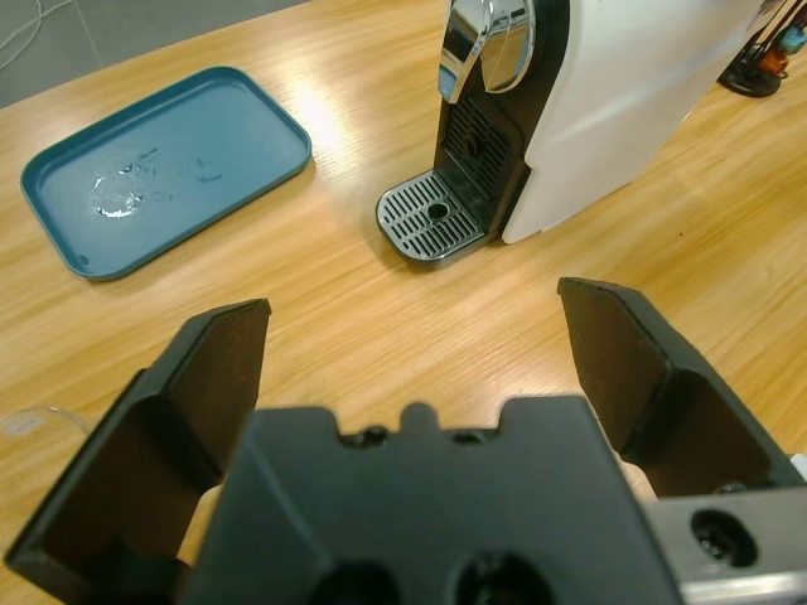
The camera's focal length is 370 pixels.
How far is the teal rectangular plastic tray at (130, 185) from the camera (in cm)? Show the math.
Physical size ≈ 24.0 cm
Opposite edges: (48, 234), (272, 101)
Size in the image = sqrt((272 - 48)^2 + (234 - 101)^2) = 261 px
Depth = focal length * physical size / size in the image = 370 * 24.0 / 261 = 34.0 cm
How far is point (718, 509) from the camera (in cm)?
4.8
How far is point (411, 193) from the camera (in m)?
0.335
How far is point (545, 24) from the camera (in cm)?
18.3
